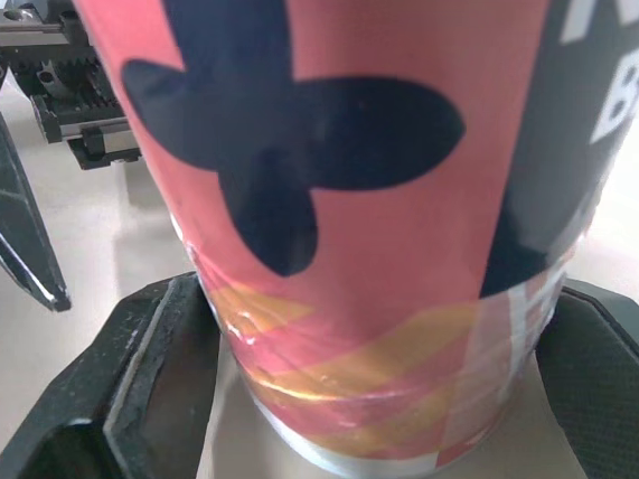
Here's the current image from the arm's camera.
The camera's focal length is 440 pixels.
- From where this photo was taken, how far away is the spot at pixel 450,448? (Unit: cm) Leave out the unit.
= 7.6
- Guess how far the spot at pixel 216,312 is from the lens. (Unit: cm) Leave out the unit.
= 6.7
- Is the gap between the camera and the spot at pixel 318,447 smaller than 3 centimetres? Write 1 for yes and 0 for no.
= 0
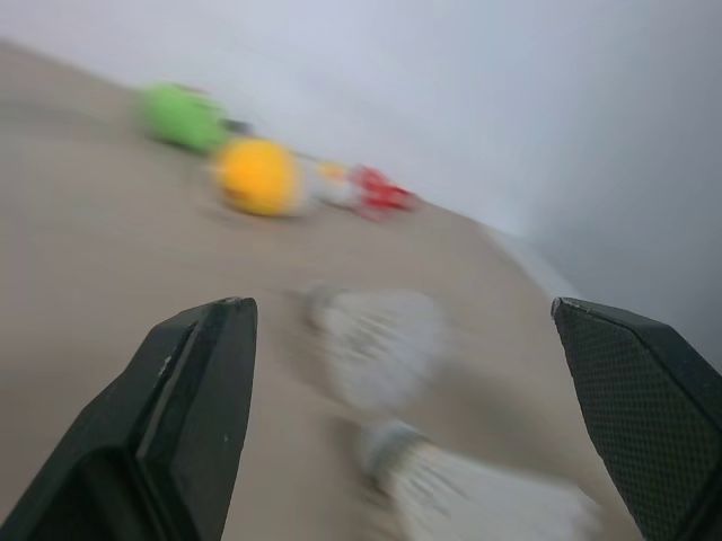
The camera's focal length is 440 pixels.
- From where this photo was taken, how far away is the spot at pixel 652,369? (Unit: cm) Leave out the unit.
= 6.9
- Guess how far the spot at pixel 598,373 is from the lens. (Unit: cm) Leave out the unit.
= 8.5
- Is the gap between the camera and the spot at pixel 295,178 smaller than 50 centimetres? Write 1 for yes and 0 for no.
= 1
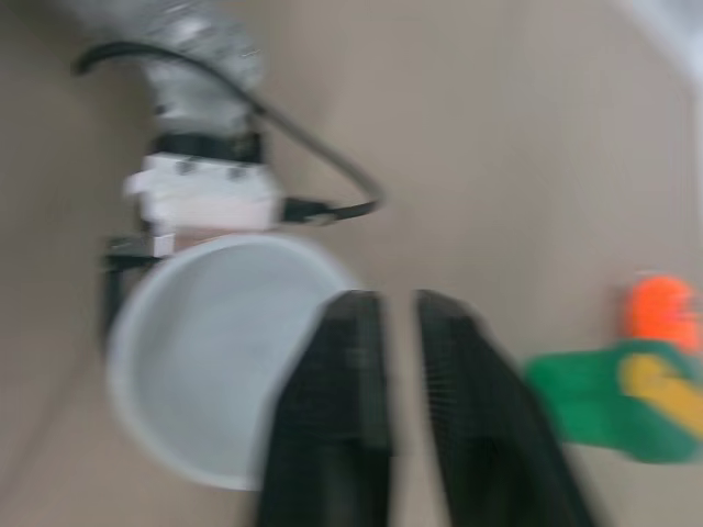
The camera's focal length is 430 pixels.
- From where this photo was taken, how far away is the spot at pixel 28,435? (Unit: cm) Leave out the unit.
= 19.6
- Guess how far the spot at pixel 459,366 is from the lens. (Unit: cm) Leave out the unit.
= 7.0
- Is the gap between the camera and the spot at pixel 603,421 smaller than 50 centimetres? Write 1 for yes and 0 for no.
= 1
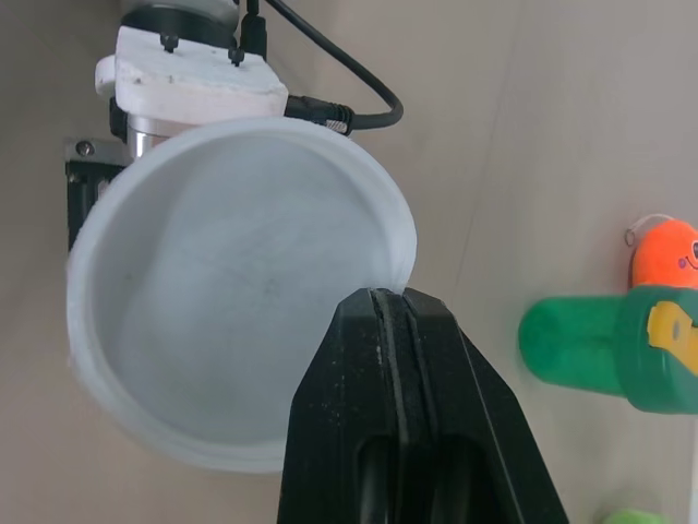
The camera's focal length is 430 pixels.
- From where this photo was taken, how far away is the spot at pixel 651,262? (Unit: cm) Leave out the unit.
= 38.0
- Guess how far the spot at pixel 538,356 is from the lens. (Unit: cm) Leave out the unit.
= 30.9
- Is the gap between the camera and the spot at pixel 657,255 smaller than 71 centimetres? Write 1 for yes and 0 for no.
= 1
